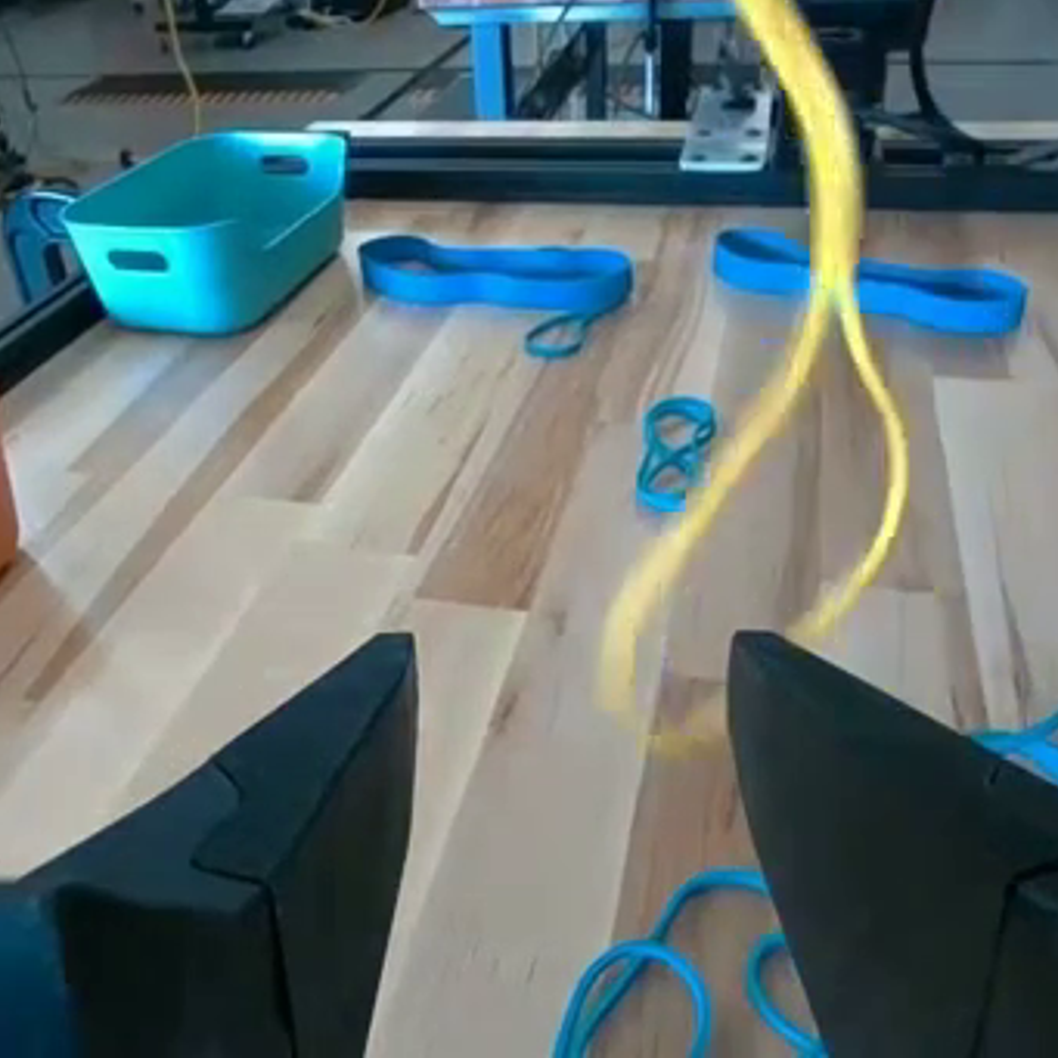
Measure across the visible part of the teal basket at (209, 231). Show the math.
Real span ≈ 14.2 cm
Edges: (69, 232), (342, 232)
Span in the image = 342 - 69 = 273 px
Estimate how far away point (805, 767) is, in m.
0.09
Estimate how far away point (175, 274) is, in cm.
47.2
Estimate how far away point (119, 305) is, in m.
0.50
